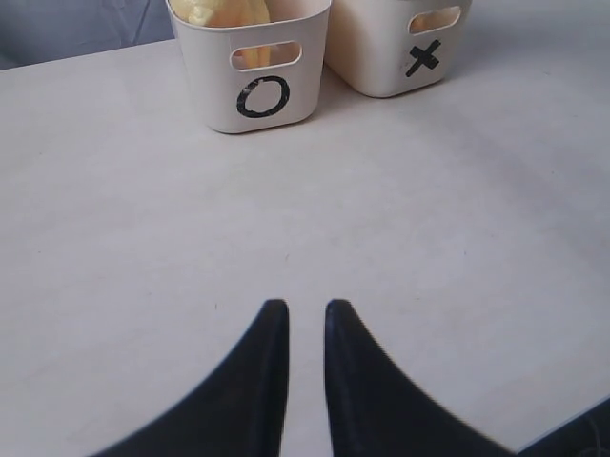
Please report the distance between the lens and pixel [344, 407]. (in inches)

Around 3.2 inches.

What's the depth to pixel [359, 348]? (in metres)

It's about 0.091 metres away.

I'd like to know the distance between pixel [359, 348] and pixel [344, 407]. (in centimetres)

Roughly 1.3 centimetres.

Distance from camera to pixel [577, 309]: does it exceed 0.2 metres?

yes

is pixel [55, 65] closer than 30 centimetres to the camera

no

